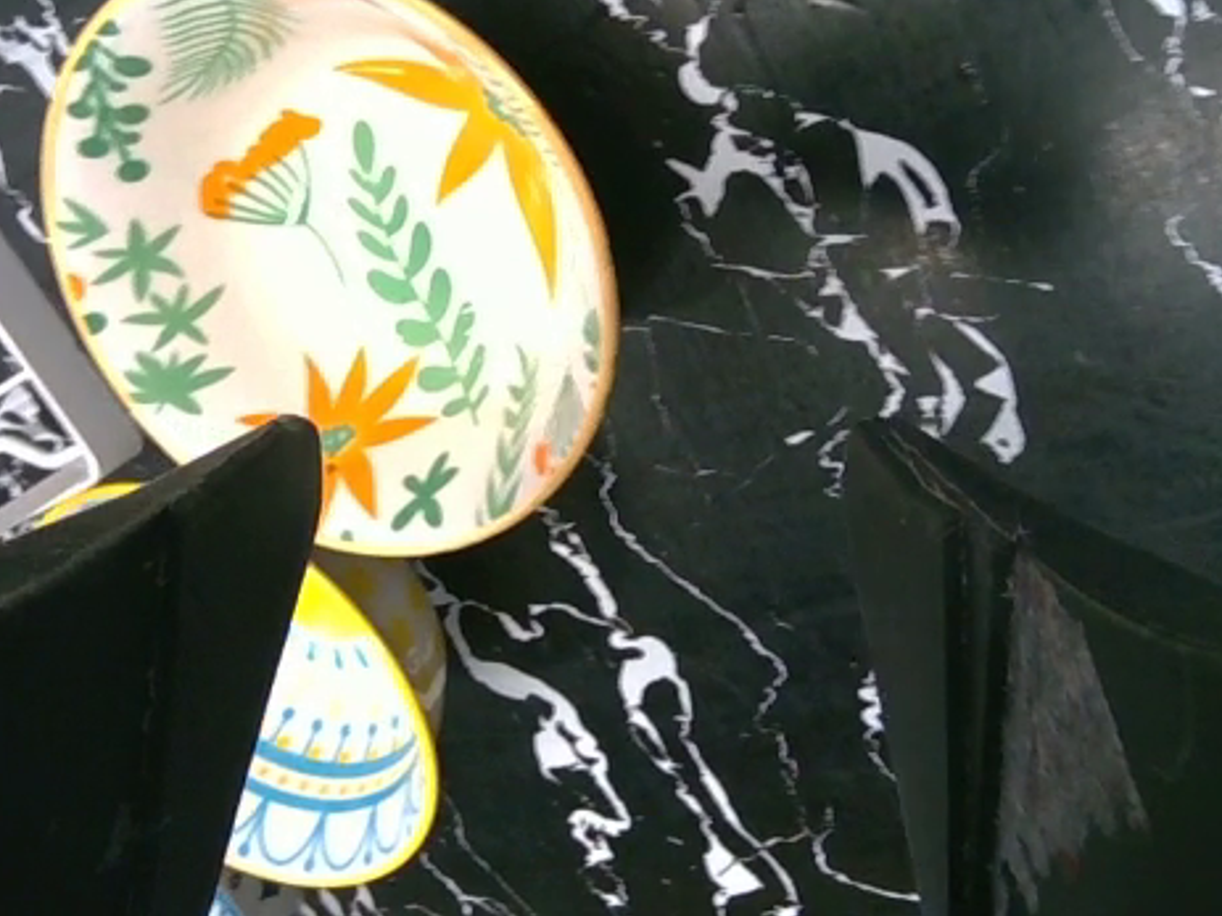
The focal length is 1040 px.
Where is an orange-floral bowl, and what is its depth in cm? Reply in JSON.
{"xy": [315, 209], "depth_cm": 24.2}
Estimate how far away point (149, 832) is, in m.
0.092
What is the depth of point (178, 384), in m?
0.227
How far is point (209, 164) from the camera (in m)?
0.227
